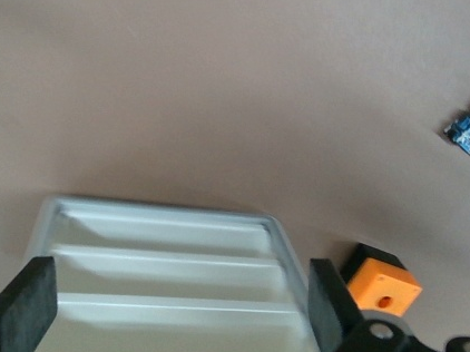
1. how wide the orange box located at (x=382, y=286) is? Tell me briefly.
Looks like 0.081 meters.
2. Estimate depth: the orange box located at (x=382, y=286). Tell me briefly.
Approximately 0.556 meters.
